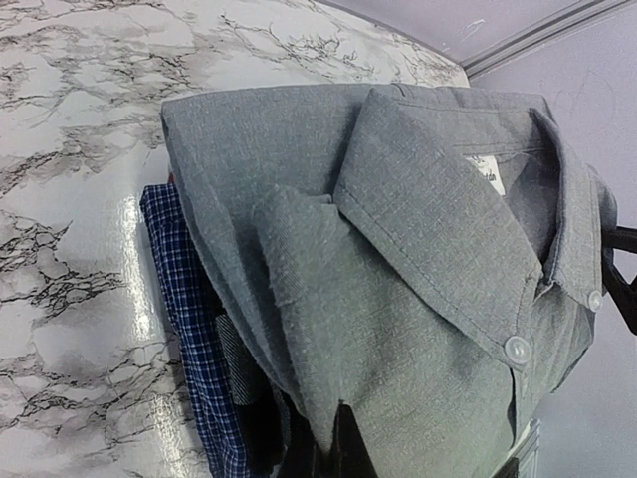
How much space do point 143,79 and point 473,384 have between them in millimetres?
306

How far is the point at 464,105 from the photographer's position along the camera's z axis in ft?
0.621

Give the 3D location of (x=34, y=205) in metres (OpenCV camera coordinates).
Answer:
(-0.194, -0.027, 0.165)

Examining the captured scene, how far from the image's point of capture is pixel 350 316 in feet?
0.384

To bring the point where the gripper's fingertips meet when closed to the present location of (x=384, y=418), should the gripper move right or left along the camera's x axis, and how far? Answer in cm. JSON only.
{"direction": "right", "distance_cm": 2.2}

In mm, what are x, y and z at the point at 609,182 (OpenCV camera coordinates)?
(465, -103, 406)

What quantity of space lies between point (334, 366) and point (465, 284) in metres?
0.068

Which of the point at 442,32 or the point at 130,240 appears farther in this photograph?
the point at 442,32

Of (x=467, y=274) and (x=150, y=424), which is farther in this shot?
(x=150, y=424)

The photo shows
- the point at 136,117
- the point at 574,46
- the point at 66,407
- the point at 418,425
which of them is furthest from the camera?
the point at 574,46

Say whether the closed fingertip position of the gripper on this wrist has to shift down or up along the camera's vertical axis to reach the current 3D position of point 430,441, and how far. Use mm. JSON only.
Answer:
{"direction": "down", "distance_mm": 35}

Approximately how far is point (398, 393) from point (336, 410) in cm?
4.8

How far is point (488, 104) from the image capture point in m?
0.197

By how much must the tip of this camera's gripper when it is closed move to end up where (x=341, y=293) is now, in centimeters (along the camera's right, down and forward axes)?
(0.5, -3.6, 2.3)

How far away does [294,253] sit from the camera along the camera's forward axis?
0.339ft

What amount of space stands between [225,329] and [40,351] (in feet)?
0.451

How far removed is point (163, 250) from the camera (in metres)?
0.157

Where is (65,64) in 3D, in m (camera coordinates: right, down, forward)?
(-0.204, -0.142, 0.182)

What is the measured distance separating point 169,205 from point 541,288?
0.204 metres

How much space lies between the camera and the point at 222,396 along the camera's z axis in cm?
14.5

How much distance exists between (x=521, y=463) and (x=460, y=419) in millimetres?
549

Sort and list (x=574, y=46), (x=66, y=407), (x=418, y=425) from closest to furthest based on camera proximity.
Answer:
(x=418, y=425) → (x=66, y=407) → (x=574, y=46)

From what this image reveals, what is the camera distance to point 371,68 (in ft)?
1.241

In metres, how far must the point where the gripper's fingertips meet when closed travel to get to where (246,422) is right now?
0.078

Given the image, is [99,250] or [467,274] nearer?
[467,274]

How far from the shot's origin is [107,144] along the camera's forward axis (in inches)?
7.88

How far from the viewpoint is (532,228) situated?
175mm
